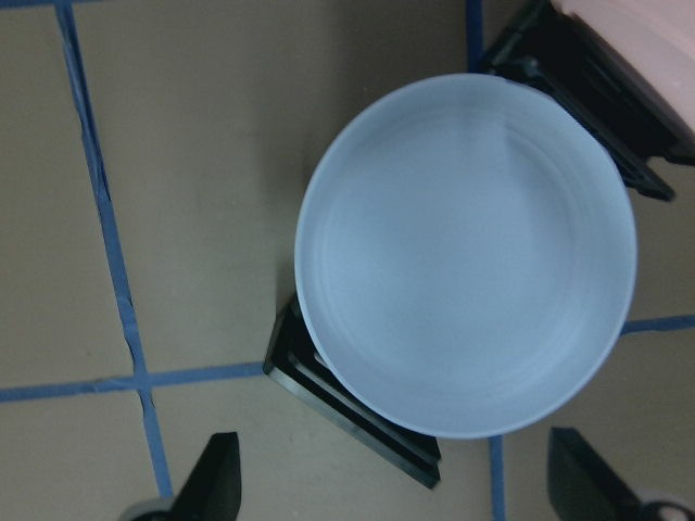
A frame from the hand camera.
Would you say the surface at <521, 367> sits under 0.18 metres away from the camera? True or false? -> false
Say the depth of the surface at <217, 172>. Give it in meters. -> 0.291
From this vantage point, how far off is the surface at <244, 152>? Give it in meters. -> 0.289
